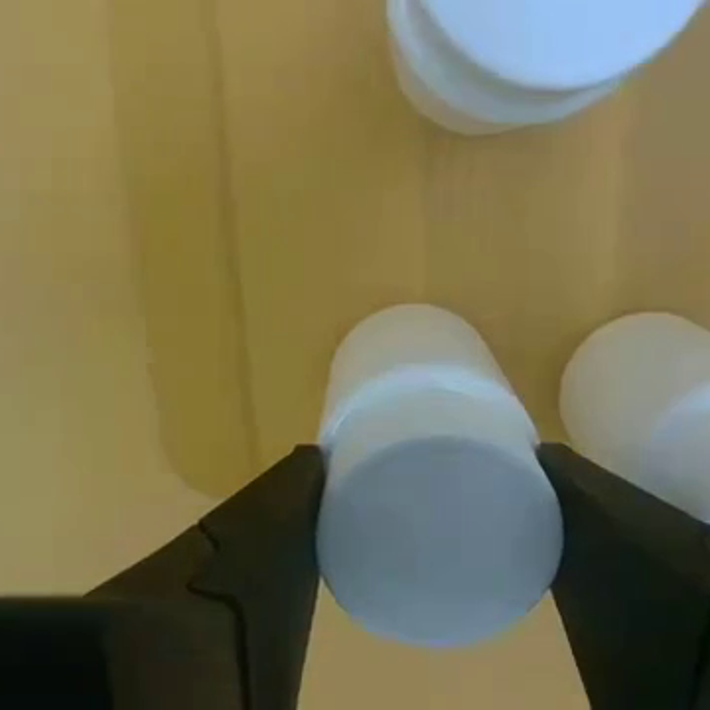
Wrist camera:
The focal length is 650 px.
Input: What is the distance that the fingertips are from the round white cap near (553, 46) (millimeters)? Tell me briefly.
Output: That's about 67 mm.
Input: Alignment to the white bottle near (505, 62), two components please: lateral and vertical. Use millimeters. Tell me briefly.
Output: You'd go 4 mm right and 62 mm up.
